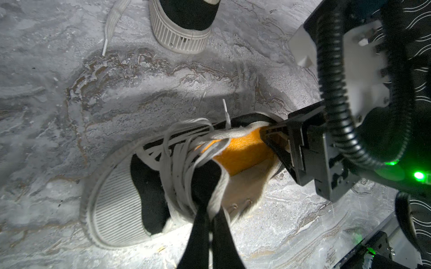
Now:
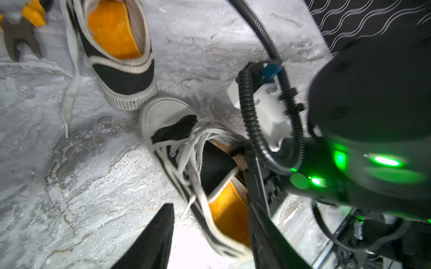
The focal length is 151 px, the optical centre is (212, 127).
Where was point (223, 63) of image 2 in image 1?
[276, 43]
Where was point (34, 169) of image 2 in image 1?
[58, 75]
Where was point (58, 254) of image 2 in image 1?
[62, 181]
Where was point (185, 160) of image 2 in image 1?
moved
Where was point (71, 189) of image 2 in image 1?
[94, 114]
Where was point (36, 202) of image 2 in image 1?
[52, 113]
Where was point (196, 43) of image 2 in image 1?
[255, 11]
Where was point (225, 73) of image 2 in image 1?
[276, 53]
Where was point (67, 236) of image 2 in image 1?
[77, 164]
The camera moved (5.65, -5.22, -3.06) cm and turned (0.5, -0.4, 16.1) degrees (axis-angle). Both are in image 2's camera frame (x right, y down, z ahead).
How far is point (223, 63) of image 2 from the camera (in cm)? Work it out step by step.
Match in image 1: (276, 43)
Lens distortion: small, but non-square pixels can throw off triangulation
Depth by eye ≈ 32.8 cm
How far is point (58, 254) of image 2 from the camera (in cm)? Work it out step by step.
Match in image 1: (62, 181)
Lens distortion: small, but non-square pixels can throw off triangulation
Depth by eye ≈ 18.0 cm
